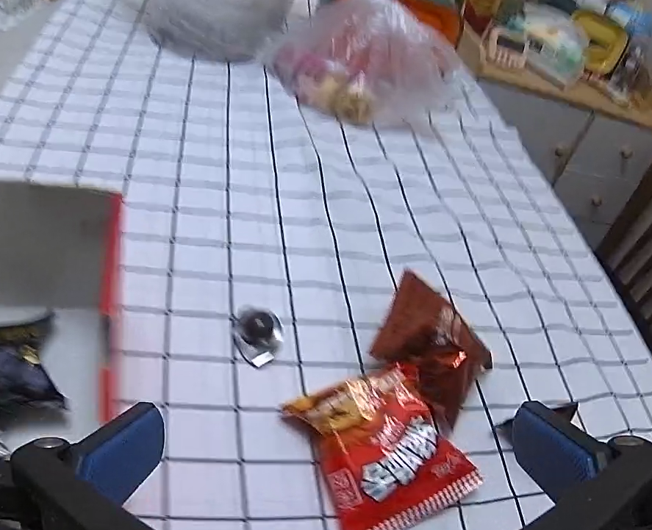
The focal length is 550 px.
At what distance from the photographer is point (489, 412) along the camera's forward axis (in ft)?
1.29

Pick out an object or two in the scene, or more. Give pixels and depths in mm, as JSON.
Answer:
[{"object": "red snack packet", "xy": [387, 459], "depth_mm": 316}]

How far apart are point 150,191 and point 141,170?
0.03 meters

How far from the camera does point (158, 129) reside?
1.757 ft

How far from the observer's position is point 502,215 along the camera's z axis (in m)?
0.59

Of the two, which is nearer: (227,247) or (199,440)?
(199,440)

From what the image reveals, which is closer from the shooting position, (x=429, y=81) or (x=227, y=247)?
(x=227, y=247)

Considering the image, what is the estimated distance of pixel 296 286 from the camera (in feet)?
1.43

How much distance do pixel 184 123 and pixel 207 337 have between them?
27.5cm

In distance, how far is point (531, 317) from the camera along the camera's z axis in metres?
0.48

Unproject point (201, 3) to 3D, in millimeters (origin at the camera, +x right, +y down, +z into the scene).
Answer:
(-158, -328, 621)

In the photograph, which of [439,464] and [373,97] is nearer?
[439,464]

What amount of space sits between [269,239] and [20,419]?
25.2cm

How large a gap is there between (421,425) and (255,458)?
106 millimetres

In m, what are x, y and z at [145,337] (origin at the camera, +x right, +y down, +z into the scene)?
(-0.125, 0.049, 0.362)

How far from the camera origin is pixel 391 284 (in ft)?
1.53

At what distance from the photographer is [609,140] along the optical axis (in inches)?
39.53

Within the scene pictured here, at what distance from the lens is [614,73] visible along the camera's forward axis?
106.2 centimetres
